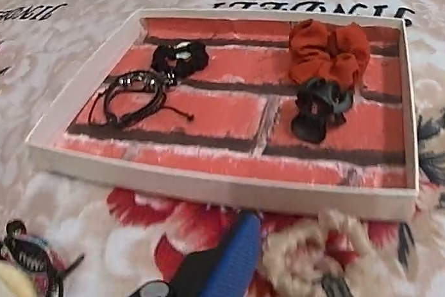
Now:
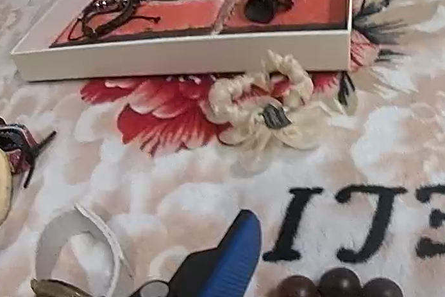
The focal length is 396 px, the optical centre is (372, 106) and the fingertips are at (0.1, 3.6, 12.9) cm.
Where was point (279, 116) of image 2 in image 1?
[342, 290]
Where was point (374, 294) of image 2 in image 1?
out of view
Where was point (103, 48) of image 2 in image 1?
[137, 169]
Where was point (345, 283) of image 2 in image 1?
out of view
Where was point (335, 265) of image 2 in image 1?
out of view
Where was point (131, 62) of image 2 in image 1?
[166, 187]
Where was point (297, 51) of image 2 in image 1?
[358, 204]
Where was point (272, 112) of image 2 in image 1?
[335, 286]
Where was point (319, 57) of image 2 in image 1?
[380, 211]
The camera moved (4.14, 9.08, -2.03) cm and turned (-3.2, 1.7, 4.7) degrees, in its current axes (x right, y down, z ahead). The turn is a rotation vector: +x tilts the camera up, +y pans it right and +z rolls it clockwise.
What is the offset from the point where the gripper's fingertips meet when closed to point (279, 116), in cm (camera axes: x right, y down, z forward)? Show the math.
Match in image 1: (342, 290)
Lens distortion: too large to triangulate
Estimated depth ≈ 23.9 cm
Right of the camera ≈ -5.8 cm
Down from the camera ≈ 0.6 cm
Offset = (right, down, depth) − fingertips = (-5.8, 0.6, 23.9) − (0.1, 3.6, 12.9) = (-5.9, -3.0, 11.0) cm
Is that point where the fingertips would close? no
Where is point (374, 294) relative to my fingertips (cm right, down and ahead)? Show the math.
Match in image 1: out of view, so can't triangulate
Estimated depth ≈ 15.8 cm
Right of the camera ≈ 0.1 cm
Down from the camera ≈ 8.1 cm
Offset = (right, down, depth) − fingertips = (0.1, 8.1, 15.8) − (0.1, 3.6, 12.9) = (0.0, 4.5, 2.9) cm
Is that point where the fingertips would close? no
